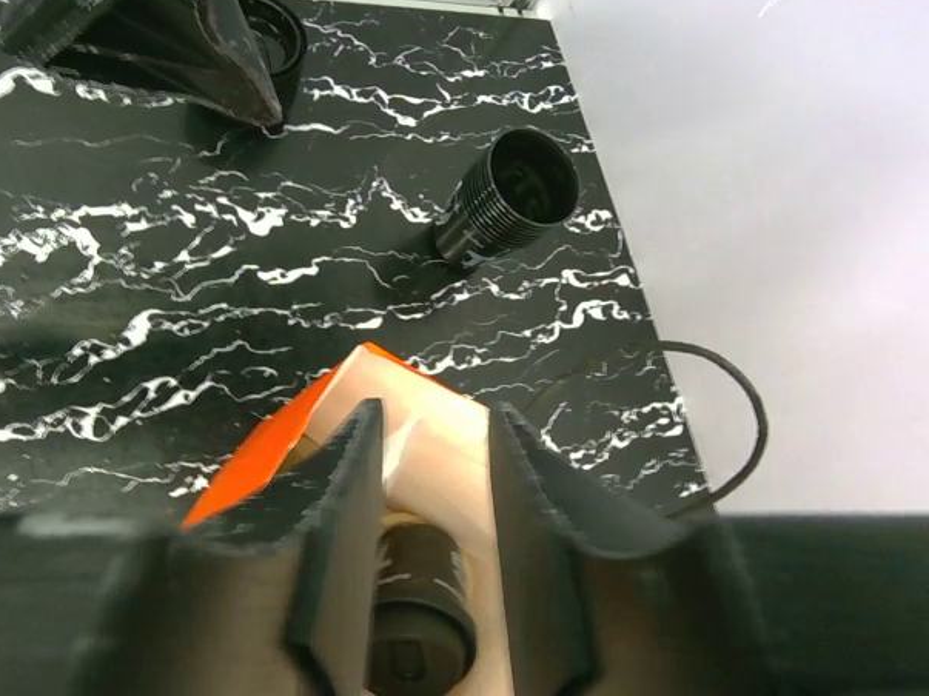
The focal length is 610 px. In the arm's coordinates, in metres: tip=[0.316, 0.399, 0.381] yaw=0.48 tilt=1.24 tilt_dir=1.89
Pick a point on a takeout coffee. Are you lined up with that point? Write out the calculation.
Takeout coffee: pixel (424, 605)
Spot straight below the gripper: (236, 500)
Offset right in the image ≈ 0.102 m
Offset up in the image ≈ -0.068 m
Image right, in the arm's axes = (cos(yaw), sin(yaw)) = (cos(0.48), sin(0.48)) = (0.887, 0.462)
Image up, in the arm's axes = (-sin(yaw), cos(yaw)) = (-0.462, 0.887)
Move = offset right × image right + offset up × image up = 0.102 × (0.887, 0.462) + (-0.068) × (-0.462, 0.887) = (0.122, -0.013) m
Goal = tip + move = (0.316, 0.399) + (0.122, -0.013) = (0.438, 0.386) m
Length of the move = √(0.122² + (-0.013)²) = 0.123 m
Lined up (within 0.02 m)? 0.123 ≥ 0.02, so no
